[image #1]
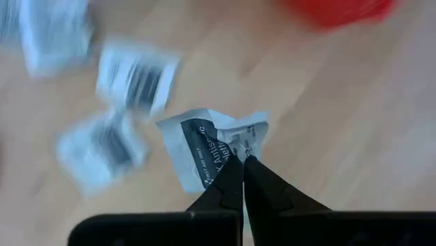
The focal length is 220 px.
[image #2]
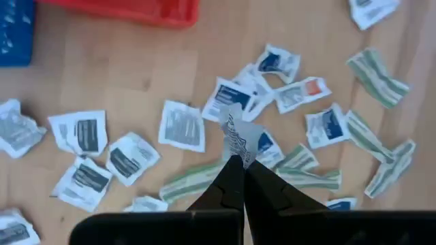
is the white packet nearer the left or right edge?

Left.

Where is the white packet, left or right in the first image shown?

Left.

